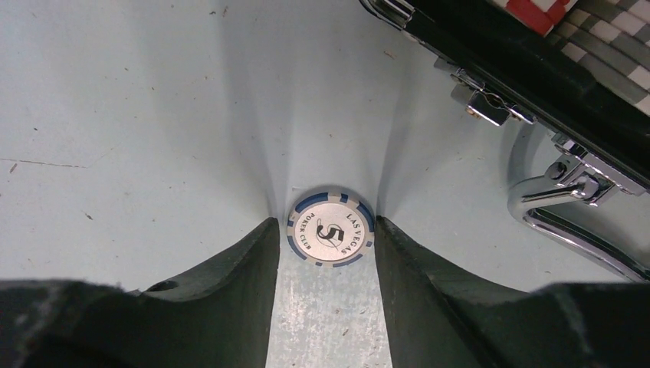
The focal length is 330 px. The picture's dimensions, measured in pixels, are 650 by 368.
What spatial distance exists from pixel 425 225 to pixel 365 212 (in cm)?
2.9

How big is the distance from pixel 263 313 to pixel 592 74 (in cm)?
11.4

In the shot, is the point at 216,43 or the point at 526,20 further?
the point at 216,43

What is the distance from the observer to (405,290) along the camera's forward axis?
9.0 centimetres

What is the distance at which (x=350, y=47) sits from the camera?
115 mm

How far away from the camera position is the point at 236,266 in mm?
88

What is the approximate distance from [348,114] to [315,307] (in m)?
0.10

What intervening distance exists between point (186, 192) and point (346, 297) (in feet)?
0.31

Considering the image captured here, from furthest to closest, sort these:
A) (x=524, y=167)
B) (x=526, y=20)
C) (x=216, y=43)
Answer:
(x=524, y=167), (x=216, y=43), (x=526, y=20)

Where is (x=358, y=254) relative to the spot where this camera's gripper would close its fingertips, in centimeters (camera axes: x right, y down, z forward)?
(1.5, 1.6, 0.7)

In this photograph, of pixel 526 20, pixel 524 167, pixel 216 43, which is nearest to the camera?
pixel 526 20

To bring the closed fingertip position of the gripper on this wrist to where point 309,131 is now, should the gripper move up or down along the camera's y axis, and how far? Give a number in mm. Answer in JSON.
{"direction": "up", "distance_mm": 38}

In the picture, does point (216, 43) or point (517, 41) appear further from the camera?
point (216, 43)

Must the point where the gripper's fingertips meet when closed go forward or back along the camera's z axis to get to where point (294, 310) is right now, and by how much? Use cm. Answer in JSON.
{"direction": "forward", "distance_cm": 2.7}

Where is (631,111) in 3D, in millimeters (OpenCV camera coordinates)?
(78, -19, 84)

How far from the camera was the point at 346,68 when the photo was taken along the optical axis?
0.389ft

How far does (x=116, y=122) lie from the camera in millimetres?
128

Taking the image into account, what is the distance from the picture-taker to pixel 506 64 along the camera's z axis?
82 millimetres

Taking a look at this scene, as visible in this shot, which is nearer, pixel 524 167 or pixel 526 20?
pixel 526 20

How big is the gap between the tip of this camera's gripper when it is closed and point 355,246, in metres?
0.02

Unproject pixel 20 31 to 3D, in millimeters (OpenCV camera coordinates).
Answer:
(-106, -53, 113)

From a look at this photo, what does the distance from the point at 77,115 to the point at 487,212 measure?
0.17m

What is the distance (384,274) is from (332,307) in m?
0.07

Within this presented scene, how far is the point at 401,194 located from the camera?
5.62 inches

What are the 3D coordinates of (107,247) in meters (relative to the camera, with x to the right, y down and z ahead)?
(-0.106, 0.030, 0.157)

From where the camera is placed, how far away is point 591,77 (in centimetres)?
8.0

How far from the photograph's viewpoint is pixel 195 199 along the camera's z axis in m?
0.14
